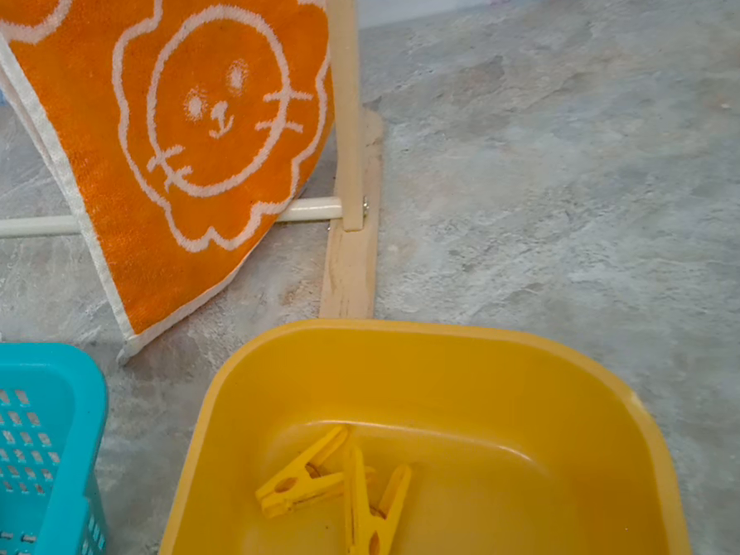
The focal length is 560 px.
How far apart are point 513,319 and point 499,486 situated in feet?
0.302

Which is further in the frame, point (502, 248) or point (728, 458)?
point (502, 248)

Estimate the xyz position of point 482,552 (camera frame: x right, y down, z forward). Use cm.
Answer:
(4.4, 11.1, 26.5)

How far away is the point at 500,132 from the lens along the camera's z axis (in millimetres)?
444

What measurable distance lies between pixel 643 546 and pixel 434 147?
0.921 feet

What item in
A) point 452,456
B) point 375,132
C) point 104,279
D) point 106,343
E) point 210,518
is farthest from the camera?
point 375,132

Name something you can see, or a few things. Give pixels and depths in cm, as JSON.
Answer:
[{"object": "yellow tub", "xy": [442, 340], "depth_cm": 26.4}]

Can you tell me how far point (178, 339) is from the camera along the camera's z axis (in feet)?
1.133

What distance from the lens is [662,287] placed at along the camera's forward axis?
0.355 meters

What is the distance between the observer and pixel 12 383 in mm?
213

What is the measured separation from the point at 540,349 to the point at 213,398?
13.3cm

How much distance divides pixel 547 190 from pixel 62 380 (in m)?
0.312

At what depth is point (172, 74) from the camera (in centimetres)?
27.7

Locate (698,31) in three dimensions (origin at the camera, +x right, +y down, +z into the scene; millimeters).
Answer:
(208, -154, 494)

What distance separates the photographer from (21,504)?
0.268 metres

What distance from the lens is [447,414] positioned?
29.2 cm

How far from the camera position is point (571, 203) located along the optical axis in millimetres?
396

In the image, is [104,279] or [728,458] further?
[728,458]
